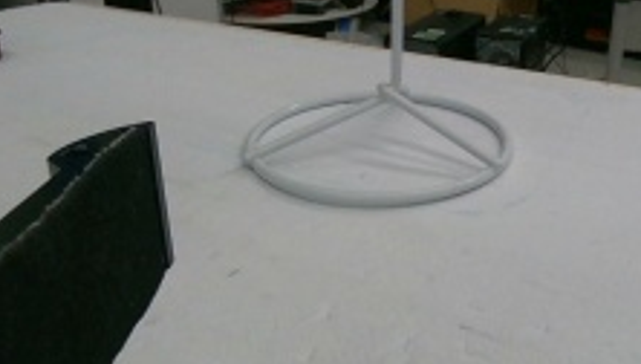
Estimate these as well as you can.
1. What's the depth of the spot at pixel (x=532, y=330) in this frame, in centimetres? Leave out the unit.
19.5
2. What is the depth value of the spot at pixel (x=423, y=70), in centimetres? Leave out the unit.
43.7
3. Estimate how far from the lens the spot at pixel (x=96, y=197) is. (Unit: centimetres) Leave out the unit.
7.8
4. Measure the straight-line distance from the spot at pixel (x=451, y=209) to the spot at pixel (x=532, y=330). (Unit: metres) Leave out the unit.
0.079
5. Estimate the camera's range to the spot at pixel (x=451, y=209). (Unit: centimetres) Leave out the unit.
26.5
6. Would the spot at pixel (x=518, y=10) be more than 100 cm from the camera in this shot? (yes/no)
Yes
